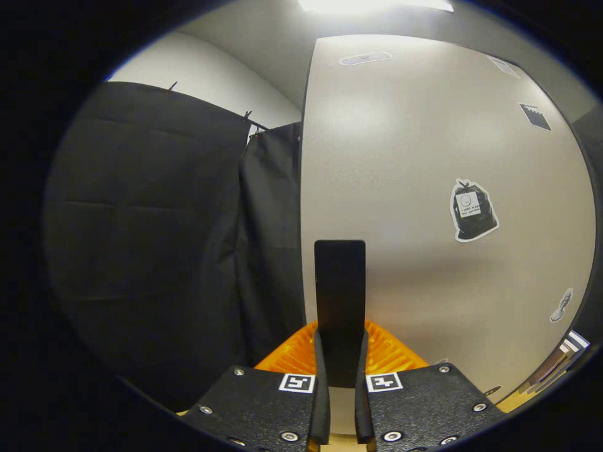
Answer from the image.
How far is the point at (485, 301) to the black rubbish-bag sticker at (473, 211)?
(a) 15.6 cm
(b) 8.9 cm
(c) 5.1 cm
(b)

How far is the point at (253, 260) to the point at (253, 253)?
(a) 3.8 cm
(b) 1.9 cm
(a)

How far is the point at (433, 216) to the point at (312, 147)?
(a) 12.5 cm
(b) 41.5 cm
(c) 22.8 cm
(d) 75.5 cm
(a)

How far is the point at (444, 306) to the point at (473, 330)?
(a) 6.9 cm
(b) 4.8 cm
(b)

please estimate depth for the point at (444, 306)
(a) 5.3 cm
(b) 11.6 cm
(b)

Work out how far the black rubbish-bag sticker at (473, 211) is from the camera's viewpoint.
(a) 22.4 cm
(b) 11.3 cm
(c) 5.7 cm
(b)

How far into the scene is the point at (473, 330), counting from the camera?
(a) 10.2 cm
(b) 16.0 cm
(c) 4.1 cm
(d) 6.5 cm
(a)

